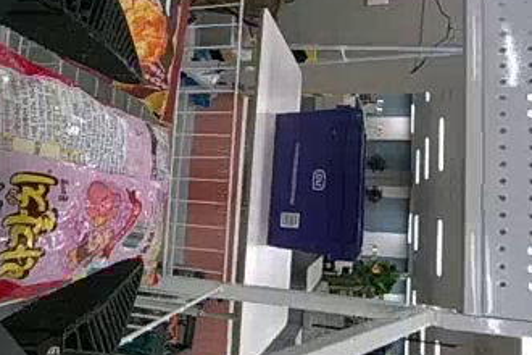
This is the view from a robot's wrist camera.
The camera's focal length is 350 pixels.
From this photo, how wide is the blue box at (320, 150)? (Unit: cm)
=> 32.5
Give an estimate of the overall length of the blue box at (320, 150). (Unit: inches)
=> 19.5
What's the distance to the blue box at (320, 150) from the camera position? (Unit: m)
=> 1.248
